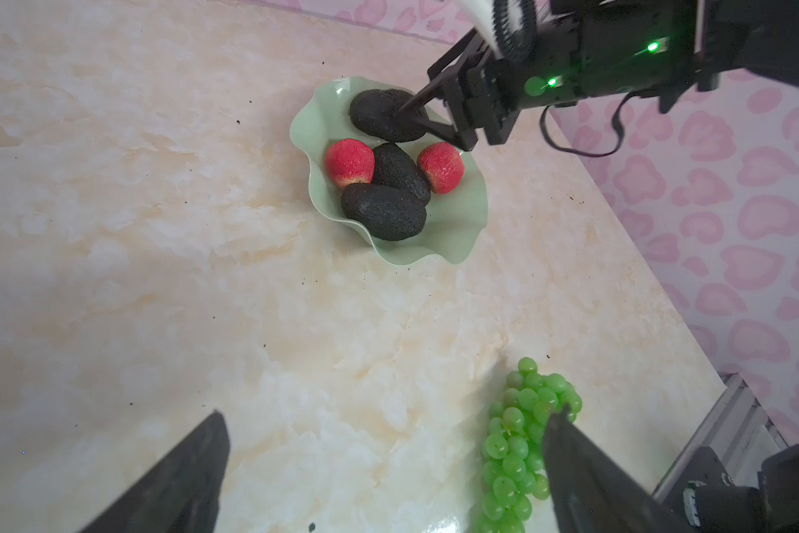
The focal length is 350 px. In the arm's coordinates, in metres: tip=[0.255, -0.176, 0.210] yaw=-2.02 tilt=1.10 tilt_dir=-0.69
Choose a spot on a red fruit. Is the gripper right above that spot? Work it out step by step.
Red fruit: at (442, 164)
Spot straight below the gripper: (255, 464)
Gap right in the image ≈ 0.140 m
Gap up in the image ≈ 0.265 m
Image right, in the arm's axes = (cos(yaw), sin(yaw)) = (cos(-2.02), sin(-2.02)) = (-0.434, -0.901)
Image up, in the arm's axes = (-sin(yaw), cos(yaw)) = (0.901, -0.434)
Move = gap right × image right + gap up × image up = 0.140 × (-0.434, -0.901) + 0.265 × (0.901, -0.434) = (0.178, -0.241) m
New position = tip + move = (0.255, -0.176) + (0.178, -0.241) = (0.433, -0.417) m
Distance to move = √(0.178² + (-0.241)²) = 0.300 m
Lined up (within 0.02 m)? 0.300 ≥ 0.02, so no
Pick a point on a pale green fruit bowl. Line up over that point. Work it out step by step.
Pale green fruit bowl: at (321, 124)
Spot straight below the gripper: (255, 464)
Gap right in the image ≈ 0.004 m
Gap up in the image ≈ 0.276 m
Image right, in the arm's axes = (cos(yaw), sin(yaw)) = (cos(-2.02), sin(-2.02)) = (-0.434, -0.901)
Image up, in the arm's axes = (-sin(yaw), cos(yaw)) = (0.901, -0.434)
Move = gap right × image right + gap up × image up = 0.004 × (-0.434, -0.901) + 0.276 × (0.901, -0.434) = (0.247, -0.123) m
New position = tip + move = (0.255, -0.176) + (0.247, -0.123) = (0.502, -0.299) m
Distance to move = √(0.247² + (-0.123)²) = 0.276 m
Lined up before the move (within 0.02 m)? 0.276 ≥ 0.02, so no
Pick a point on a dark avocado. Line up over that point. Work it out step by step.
Dark avocado: at (390, 212)
Spot straight below the gripper: (255, 464)
Gap right in the image ≈ 0.086 m
Gap up in the image ≈ 0.202 m
Image right, in the arm's axes = (cos(yaw), sin(yaw)) = (cos(-2.02), sin(-2.02)) = (-0.434, -0.901)
Image up, in the arm's axes = (-sin(yaw), cos(yaw)) = (0.901, -0.434)
Move = gap right × image right + gap up × image up = 0.086 × (-0.434, -0.901) + 0.202 × (0.901, -0.434) = (0.145, -0.165) m
New position = tip + move = (0.255, -0.176) + (0.145, -0.165) = (0.400, -0.341) m
Distance to move = √(0.145² + (-0.165)²) = 0.220 m
Lined up before the move (within 0.02 m)? 0.220 ≥ 0.02, so no
